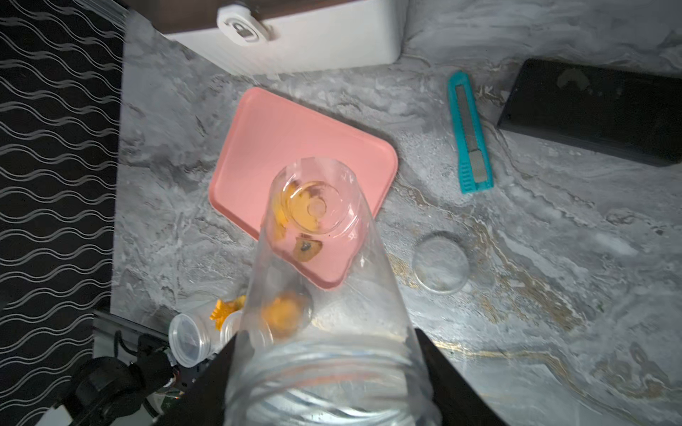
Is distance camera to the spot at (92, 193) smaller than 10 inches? no
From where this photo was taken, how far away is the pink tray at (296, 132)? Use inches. 15.5 inches
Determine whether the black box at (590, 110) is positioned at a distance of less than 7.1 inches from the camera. no
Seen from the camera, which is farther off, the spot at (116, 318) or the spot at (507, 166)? the spot at (116, 318)
